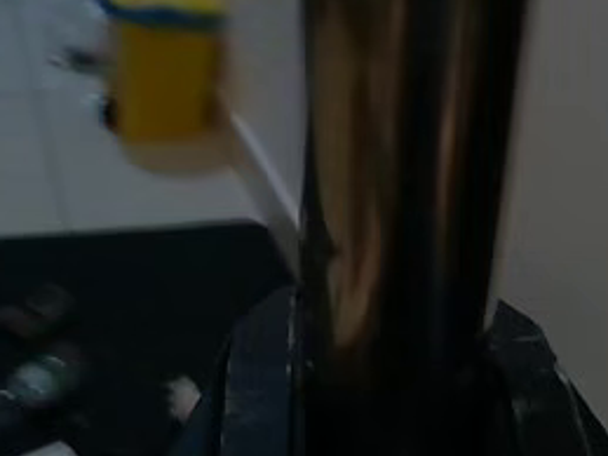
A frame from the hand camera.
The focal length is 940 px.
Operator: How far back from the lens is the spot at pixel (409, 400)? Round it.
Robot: About 0.08 m.
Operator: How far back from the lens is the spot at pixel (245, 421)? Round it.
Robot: About 0.08 m.
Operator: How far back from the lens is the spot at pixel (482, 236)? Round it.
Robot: About 0.08 m.
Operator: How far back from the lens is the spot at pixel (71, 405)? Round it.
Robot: About 1.06 m.
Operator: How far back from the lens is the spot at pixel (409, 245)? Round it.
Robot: About 0.07 m.
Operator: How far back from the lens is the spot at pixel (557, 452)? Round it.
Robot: About 0.08 m.
